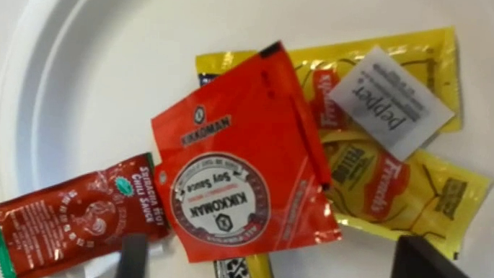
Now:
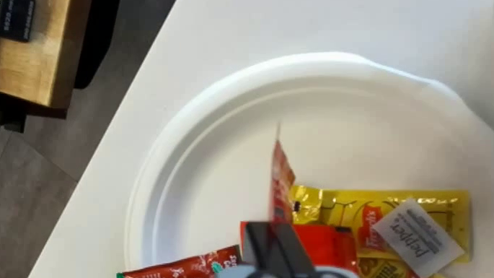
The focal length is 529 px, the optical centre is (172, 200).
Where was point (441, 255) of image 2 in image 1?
[423, 122]
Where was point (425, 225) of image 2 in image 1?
[398, 83]
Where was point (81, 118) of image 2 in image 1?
out of view
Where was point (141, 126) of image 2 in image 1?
[6, 5]
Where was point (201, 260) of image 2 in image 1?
[101, 177]
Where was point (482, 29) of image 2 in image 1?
out of view
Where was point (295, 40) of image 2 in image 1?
out of view
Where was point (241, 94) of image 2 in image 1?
out of view
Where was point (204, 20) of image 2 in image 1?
out of view
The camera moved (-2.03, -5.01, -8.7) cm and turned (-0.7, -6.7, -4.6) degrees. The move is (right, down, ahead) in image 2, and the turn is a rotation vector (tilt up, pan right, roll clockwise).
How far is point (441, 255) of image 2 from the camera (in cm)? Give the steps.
In image 1: (423, 122)
Lens distortion: small
With the camera's turn undone = (423, 122) rotated by (0.7, 6.7, 4.6) degrees = (510, 134)
Disparity in y = 134 - 255 = -121 px
Pixels from centre = 134 - 200 = -66 px
Depth = (focal length · move down - pixels from centre · move ahead) / disparity = (529 · (-5.01) - (-66) · (-8.7)) / (-121) = (-2650.29 - 574.2) / (-121) = -3224.49 / (-121) = 26.6 cm
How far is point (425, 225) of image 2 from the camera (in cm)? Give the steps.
In image 1: (398, 83)
Lens distortion: small
With the camera's turn undone = (398, 83) rotated by (0.7, 6.7, 4.6) degrees = (486, 91)
Disparity in y = 91 - 225 = -134 px
Pixels from centre = 91 - 200 = -109 px
Depth = (focal length · move down - pixels from centre · move ahead) / disparity = (529 · (-5.01) - (-109) · (-8.7)) / (-134) = (-2650.29 - 948.3) / (-134) = -3598.59 / (-134) = 26.9 cm
